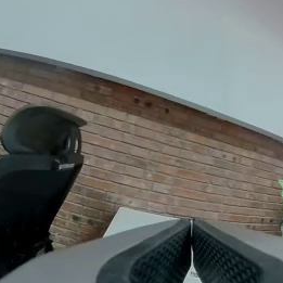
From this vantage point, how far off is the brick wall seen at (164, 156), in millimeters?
972
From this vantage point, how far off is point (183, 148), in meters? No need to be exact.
0.98
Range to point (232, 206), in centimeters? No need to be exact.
96
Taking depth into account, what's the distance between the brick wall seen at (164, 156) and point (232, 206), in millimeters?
596
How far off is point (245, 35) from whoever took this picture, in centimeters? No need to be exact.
88
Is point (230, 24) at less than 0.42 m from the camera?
no
